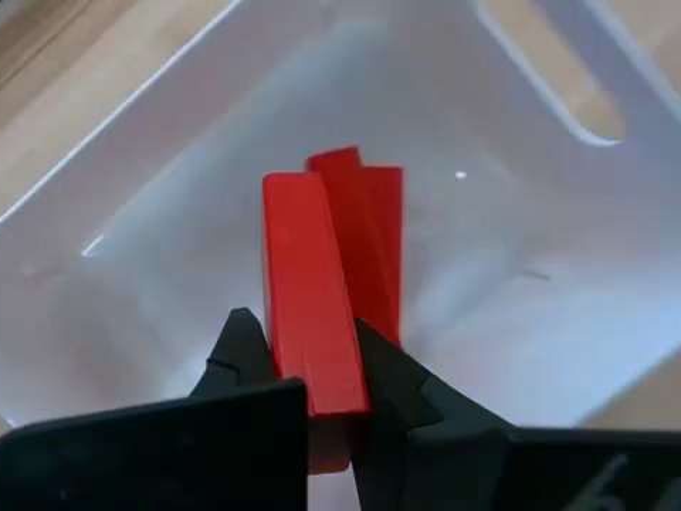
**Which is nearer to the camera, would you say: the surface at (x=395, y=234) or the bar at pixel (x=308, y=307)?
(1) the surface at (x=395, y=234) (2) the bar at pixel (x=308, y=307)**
(2) the bar at pixel (x=308, y=307)

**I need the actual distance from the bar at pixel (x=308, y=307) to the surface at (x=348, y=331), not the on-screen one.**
9 mm

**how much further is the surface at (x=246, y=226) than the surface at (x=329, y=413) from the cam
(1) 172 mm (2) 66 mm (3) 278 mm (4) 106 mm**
(4) 106 mm

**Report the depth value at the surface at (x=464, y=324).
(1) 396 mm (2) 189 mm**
(2) 189 mm

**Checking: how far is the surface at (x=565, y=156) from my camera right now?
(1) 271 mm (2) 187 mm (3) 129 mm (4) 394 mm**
(2) 187 mm

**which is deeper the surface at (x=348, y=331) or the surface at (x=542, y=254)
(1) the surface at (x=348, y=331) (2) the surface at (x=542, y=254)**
(2) the surface at (x=542, y=254)

